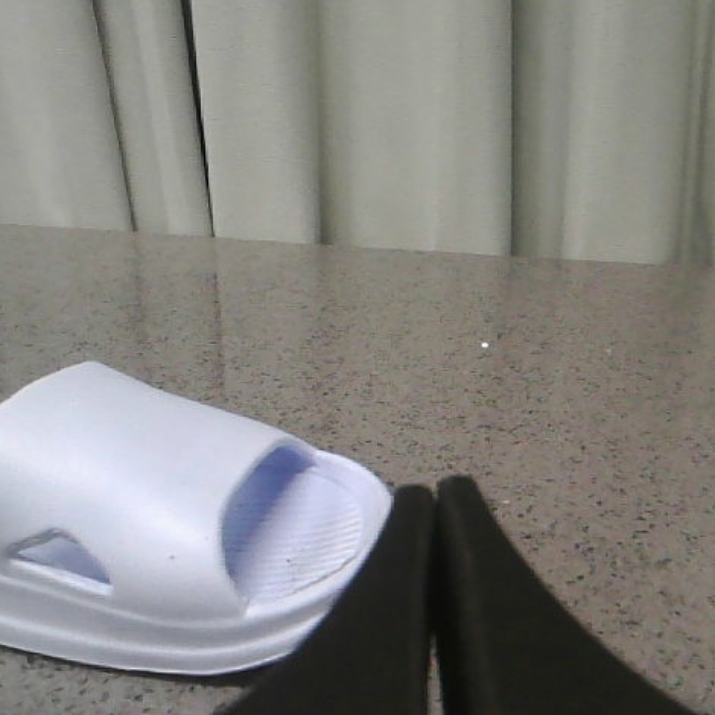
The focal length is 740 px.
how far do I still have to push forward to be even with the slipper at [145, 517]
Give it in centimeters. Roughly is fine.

8 centimeters ahead.

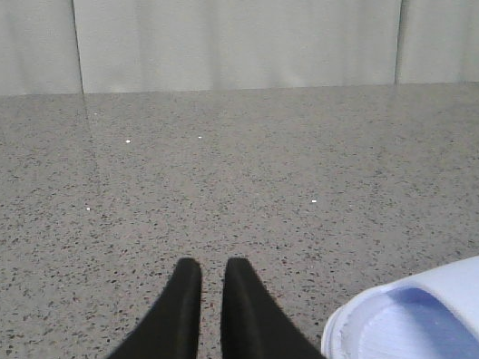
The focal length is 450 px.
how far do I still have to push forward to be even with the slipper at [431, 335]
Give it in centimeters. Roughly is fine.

5 centimeters ahead.

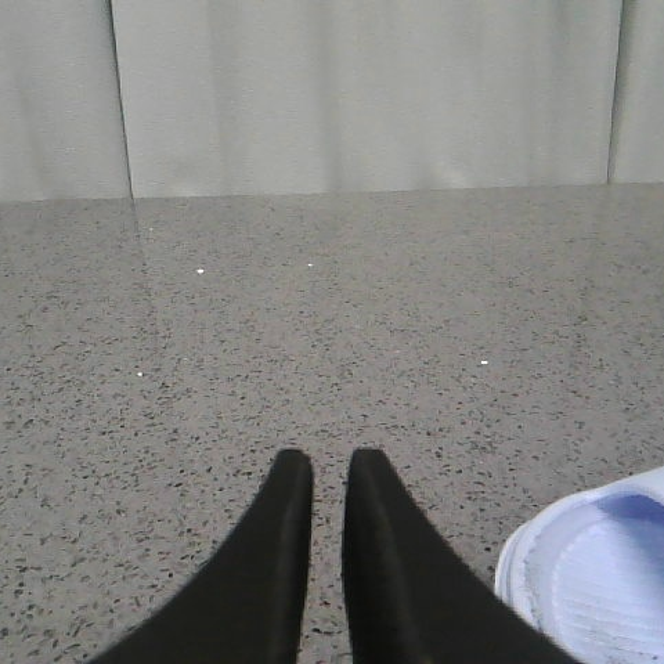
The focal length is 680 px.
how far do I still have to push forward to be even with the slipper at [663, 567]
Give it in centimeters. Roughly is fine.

5 centimeters ahead.

